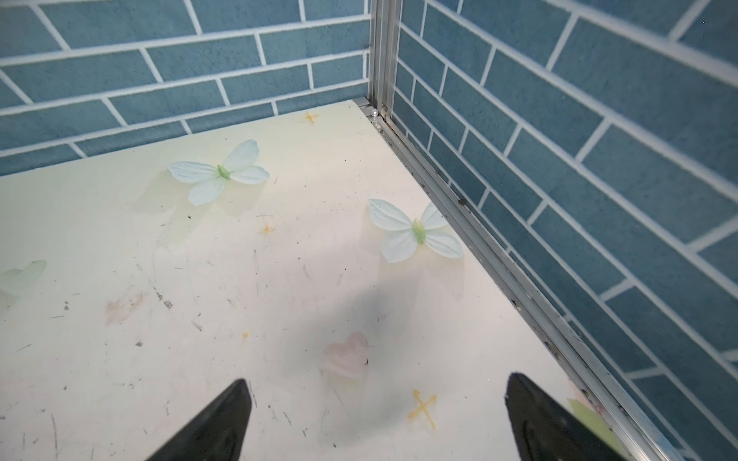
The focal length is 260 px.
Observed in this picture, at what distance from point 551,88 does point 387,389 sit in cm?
26.9

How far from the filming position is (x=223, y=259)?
252 mm

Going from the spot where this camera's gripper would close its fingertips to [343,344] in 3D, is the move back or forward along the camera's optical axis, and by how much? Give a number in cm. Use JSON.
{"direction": "forward", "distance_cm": 12.3}

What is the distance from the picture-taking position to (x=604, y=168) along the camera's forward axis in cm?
20.3

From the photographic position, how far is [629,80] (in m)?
0.17

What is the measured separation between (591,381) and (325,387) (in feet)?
0.82

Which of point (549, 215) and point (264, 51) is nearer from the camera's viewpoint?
point (549, 215)

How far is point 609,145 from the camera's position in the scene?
19.6cm

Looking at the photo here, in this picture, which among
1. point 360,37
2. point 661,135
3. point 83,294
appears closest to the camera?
point 661,135

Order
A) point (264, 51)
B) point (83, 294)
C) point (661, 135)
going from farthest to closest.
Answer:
point (264, 51) > point (83, 294) > point (661, 135)

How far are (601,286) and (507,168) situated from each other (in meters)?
0.14

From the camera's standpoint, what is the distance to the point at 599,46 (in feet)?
0.60

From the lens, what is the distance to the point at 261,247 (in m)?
0.26

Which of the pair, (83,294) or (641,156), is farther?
(83,294)

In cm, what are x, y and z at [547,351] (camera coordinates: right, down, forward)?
(14.9, 9.0, 22.4)

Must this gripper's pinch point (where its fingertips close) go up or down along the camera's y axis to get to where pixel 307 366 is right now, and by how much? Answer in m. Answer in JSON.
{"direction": "down", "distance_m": 0.043}

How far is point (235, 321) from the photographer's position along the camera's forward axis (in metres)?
0.22

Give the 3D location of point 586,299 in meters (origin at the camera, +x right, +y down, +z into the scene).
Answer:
(0.210, 0.054, 0.258)

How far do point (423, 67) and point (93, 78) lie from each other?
1.293 ft

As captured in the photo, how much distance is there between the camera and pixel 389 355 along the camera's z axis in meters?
0.21

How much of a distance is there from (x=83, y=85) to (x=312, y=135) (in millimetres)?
253

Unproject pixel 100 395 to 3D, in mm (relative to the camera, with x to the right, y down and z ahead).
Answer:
(-199, 104, 187)

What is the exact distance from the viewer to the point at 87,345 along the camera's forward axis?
8.01 inches

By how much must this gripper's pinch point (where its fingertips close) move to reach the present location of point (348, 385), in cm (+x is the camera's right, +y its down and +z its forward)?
(-2.0, 5.5, 10.6)

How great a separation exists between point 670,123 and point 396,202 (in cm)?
21.8

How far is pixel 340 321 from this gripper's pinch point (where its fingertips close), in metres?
0.14

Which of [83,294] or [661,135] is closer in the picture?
[661,135]
